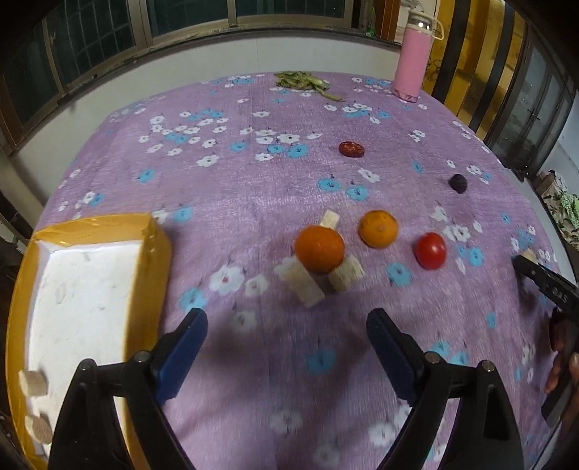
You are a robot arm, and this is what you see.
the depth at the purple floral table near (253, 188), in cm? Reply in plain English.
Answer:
The purple floral table near (253, 188) lies at roughly 20.5 cm from the camera.
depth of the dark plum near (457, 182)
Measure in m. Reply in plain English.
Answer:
The estimated depth of the dark plum near (457, 182) from the camera is 0.208 m.
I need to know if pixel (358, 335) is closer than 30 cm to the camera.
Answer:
yes
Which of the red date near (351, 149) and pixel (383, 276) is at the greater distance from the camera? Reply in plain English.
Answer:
Of the red date near (351, 149) and pixel (383, 276), the more distant from the viewpoint is the red date near (351, 149).
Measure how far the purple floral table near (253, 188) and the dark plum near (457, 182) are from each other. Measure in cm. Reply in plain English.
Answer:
In the real scene, the purple floral table near (253, 188) and the dark plum near (457, 182) are separated by 24.8 cm, point to point.
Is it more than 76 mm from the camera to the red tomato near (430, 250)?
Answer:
yes
